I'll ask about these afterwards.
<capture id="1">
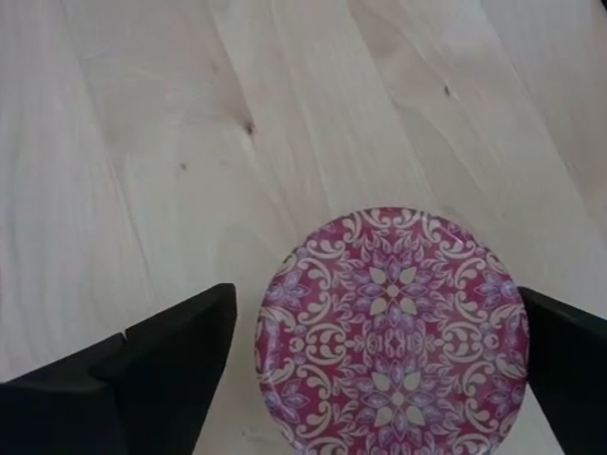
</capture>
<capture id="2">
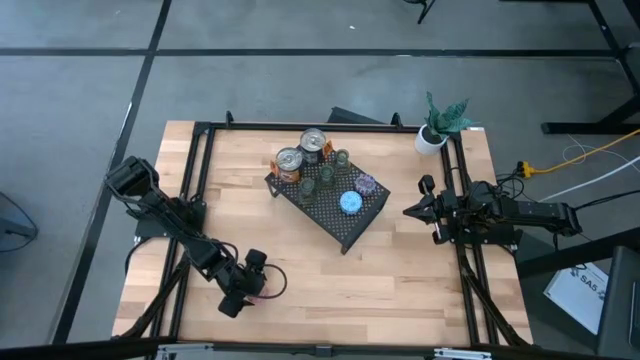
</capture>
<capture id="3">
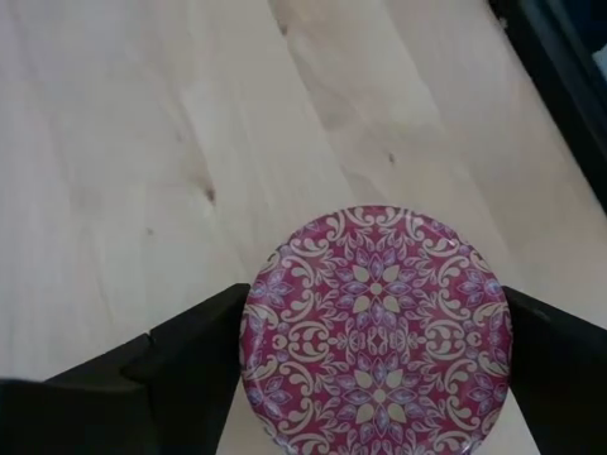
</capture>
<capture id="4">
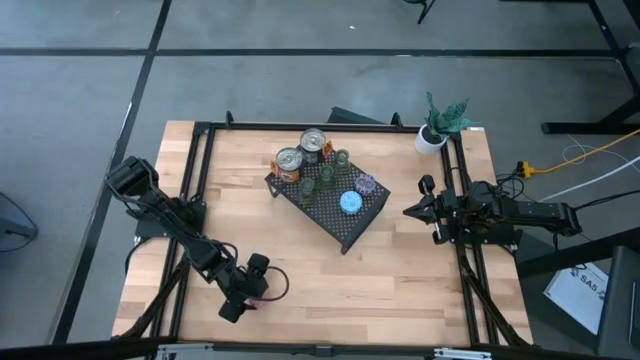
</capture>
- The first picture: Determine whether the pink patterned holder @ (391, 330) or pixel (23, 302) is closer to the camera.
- The pink patterned holder @ (391, 330)
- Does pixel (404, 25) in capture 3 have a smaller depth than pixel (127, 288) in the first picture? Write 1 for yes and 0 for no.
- 0
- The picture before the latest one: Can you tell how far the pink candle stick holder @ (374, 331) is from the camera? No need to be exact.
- About 87 millimetres
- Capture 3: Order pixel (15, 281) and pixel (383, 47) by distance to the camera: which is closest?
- Pixel (15, 281)
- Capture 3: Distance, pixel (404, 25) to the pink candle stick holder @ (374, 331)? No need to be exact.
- About 140 millimetres
